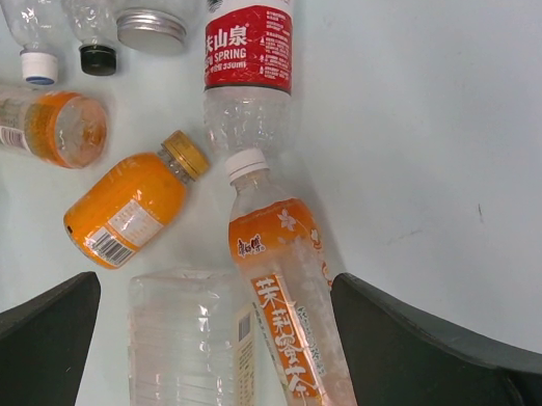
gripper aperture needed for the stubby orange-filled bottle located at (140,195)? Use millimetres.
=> My estimate is 57 millimetres.
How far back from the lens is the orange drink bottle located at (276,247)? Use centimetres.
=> Roughly 25.8 centimetres.
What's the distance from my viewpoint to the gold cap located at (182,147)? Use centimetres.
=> The gold cap located at (182,147) sits about 30.8 centimetres away.
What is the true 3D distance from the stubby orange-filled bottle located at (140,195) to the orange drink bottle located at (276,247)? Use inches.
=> It's about 4.3 inches.
